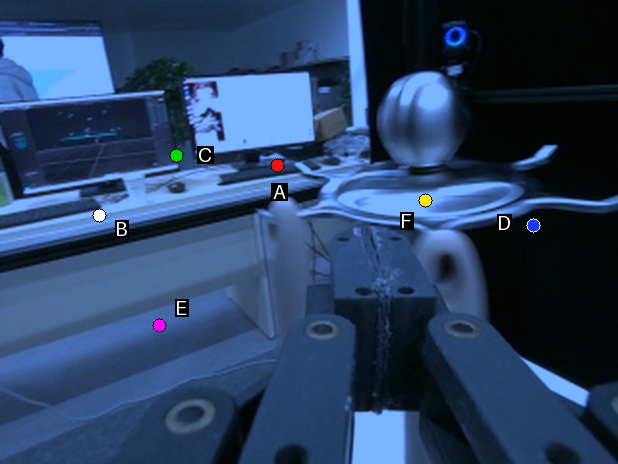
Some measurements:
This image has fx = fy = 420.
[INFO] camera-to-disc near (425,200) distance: 15 centimeters.
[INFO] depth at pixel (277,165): 193 centimeters.
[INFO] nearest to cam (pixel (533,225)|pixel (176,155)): Pixel (533,225).
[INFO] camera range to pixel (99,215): 140 centimeters.
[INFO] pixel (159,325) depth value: 216 centimeters.
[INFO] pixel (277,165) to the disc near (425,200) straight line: 182 centimeters.
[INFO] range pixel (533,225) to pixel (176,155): 146 centimeters.
